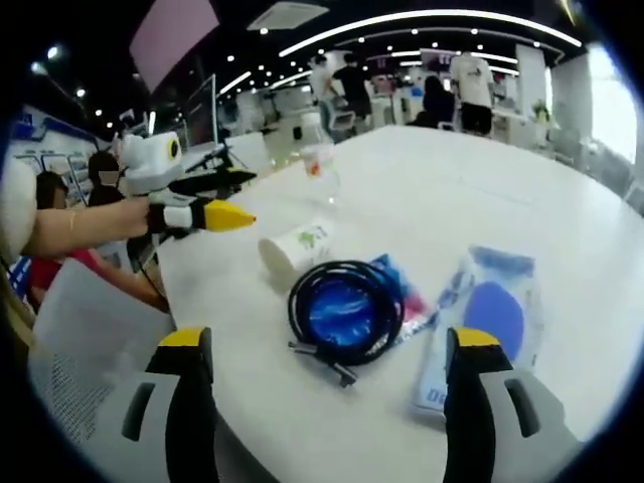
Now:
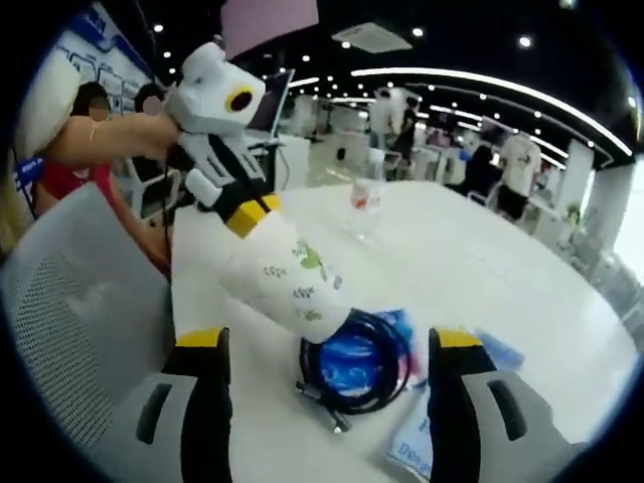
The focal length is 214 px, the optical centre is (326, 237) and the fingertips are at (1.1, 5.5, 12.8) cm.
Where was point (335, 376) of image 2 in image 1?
[334, 335]
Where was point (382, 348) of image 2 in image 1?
[375, 296]
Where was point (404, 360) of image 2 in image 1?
[400, 302]
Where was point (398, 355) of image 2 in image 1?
[394, 299]
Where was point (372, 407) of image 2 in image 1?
[379, 350]
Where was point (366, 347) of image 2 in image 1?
[361, 301]
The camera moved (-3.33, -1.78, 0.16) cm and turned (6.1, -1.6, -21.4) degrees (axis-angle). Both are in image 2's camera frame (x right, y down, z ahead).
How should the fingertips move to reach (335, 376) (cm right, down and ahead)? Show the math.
Match in image 1: (334, 335)
Lens distortion: too large to triangulate
Depth by eye ~ 17.6 cm
Right of the camera ~ 0.9 cm
Down from the camera ~ 13.6 cm
Offset = (right, down, depth) - fingertips = (0.9, 13.6, 17.6) - (1.1, 5.5, 12.8) = (-0.2, 8.1, 4.8) cm
Between the fingers? no
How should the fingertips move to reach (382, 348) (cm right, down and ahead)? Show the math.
Match in image 1: (375, 296)
Lens distortion: too large to triangulate
Depth by eye ~ 19.3 cm
Right of the camera ~ 5.8 cm
Down from the camera ~ 11.4 cm
Offset = (right, down, depth) - fingertips = (5.8, 11.4, 19.3) - (1.1, 5.5, 12.8) = (4.7, 5.9, 6.5) cm
Between the fingers? no
